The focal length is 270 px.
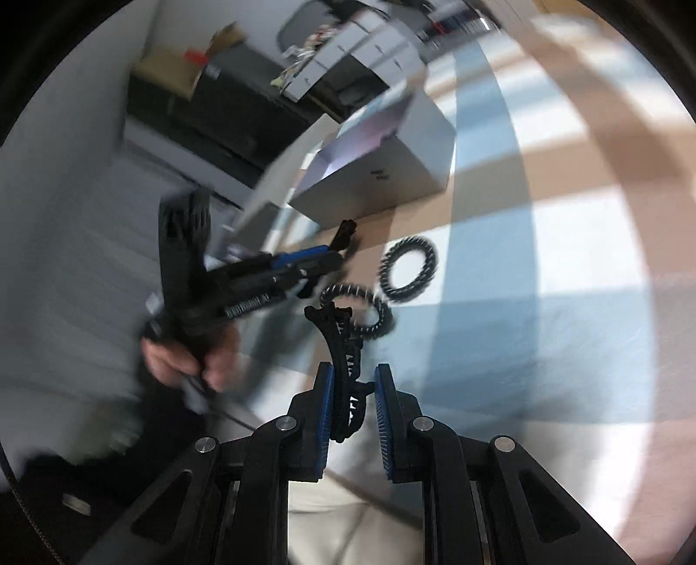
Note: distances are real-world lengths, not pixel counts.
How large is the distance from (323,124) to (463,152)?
597 millimetres

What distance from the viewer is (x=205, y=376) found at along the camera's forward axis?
219 millimetres

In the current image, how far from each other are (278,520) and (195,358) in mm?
203

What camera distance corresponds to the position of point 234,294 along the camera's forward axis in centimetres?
18.0

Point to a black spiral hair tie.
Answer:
(361, 313)

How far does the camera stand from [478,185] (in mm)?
178

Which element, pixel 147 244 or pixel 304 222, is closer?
pixel 304 222

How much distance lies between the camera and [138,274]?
249.3cm

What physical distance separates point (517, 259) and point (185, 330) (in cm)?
22.5

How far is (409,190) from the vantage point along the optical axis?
0.218 meters

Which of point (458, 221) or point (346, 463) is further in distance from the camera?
point (458, 221)

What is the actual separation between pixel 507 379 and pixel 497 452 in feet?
0.201

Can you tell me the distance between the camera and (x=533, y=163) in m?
0.144

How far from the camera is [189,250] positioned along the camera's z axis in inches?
6.26

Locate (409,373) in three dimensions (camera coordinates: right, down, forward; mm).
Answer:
(34, 44, 159)

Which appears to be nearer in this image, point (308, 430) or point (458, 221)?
point (308, 430)

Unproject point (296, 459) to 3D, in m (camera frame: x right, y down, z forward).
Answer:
(-0.017, 0.046, 0.068)

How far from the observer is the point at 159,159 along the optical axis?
229.6 cm
